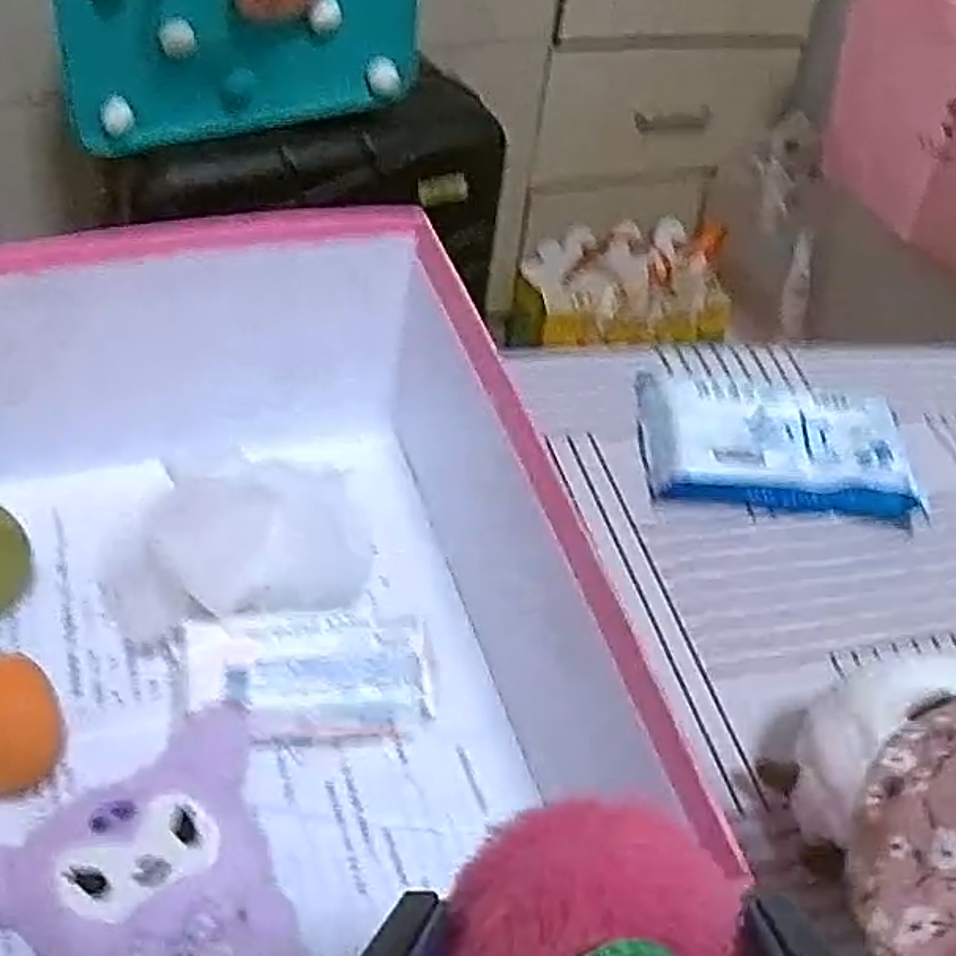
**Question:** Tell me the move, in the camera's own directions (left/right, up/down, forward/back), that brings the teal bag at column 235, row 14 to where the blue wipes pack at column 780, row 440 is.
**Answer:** Right 14 inches; down 16 inches; back 12 inches

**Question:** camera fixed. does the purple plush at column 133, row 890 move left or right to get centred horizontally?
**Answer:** Right

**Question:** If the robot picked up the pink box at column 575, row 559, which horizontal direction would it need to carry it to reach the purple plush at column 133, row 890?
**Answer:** Left

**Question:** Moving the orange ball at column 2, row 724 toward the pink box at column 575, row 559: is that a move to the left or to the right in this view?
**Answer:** Right

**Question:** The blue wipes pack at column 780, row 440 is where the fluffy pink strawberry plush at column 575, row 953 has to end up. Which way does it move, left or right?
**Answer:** Right

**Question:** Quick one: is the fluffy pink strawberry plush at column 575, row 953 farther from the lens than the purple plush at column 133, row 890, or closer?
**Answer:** Closer

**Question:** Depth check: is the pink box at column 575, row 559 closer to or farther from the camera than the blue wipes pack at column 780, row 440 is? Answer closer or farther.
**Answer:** Closer

